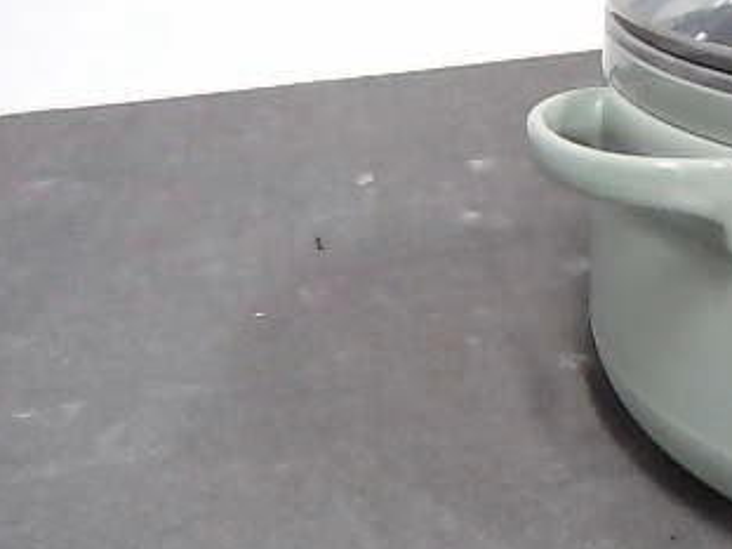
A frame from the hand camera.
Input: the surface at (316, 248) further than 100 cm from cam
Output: no
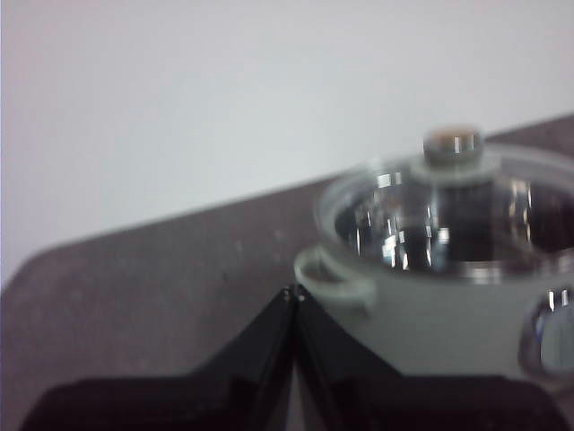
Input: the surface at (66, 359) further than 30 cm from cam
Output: yes
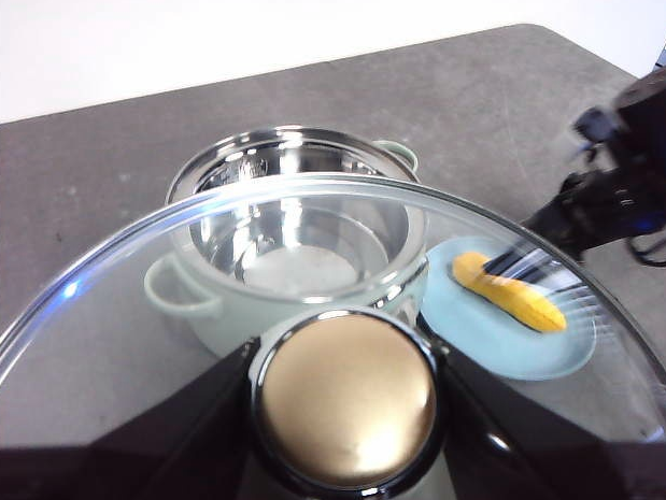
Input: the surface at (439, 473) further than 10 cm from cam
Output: yes
